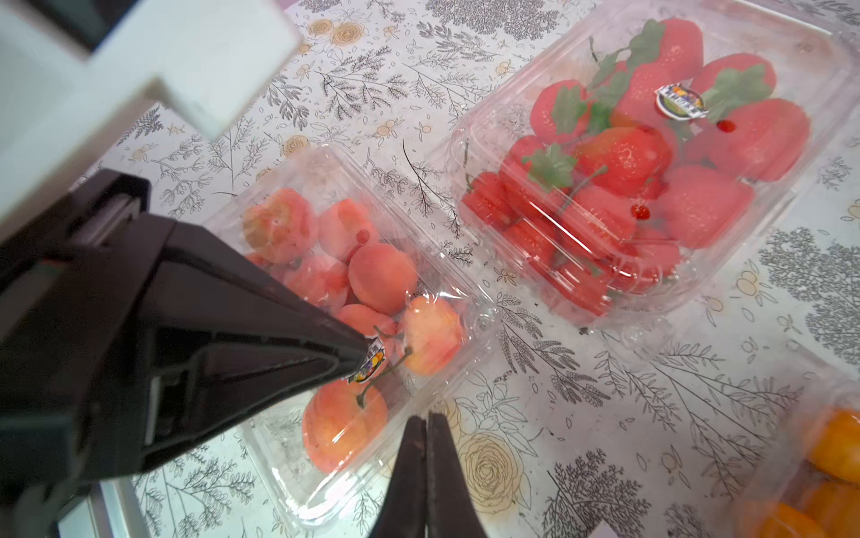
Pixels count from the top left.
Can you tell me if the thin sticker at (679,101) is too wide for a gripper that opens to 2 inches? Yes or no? no
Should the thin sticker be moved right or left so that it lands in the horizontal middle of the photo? left
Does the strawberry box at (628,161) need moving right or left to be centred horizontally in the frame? left
